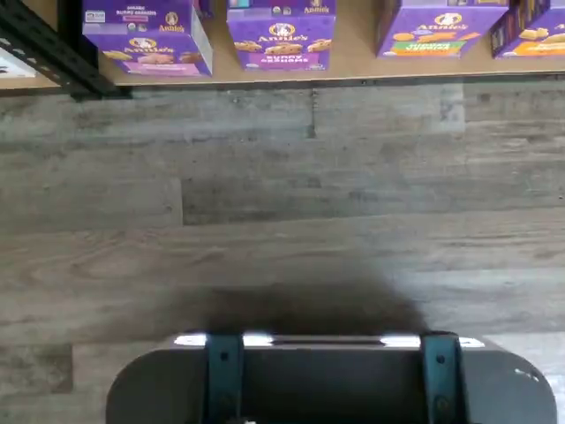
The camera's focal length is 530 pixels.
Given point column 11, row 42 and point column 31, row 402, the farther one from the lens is point column 31, row 402.
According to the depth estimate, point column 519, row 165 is 0.932m from the camera.
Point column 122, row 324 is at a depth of 0.931m.
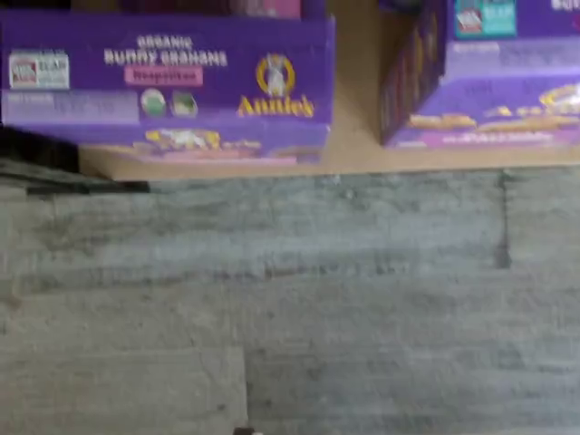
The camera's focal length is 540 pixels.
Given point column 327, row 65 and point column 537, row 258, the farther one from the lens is point column 537, row 258.
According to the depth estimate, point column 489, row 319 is 0.488m from the camera.
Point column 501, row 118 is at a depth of 0.299m.
